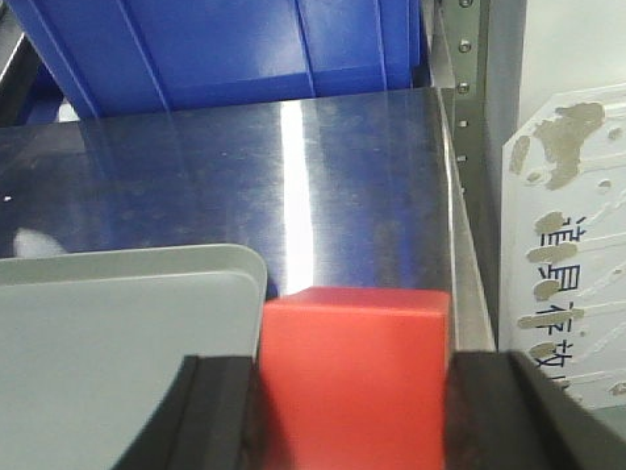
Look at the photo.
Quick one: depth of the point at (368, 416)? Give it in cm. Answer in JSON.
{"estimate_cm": 11.0}

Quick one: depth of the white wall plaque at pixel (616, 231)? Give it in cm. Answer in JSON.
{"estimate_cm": 94.0}

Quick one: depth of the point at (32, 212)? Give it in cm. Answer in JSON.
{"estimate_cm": 51.9}

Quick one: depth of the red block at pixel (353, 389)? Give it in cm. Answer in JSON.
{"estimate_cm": 11.0}

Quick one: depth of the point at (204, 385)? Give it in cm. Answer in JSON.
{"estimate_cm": 10.4}

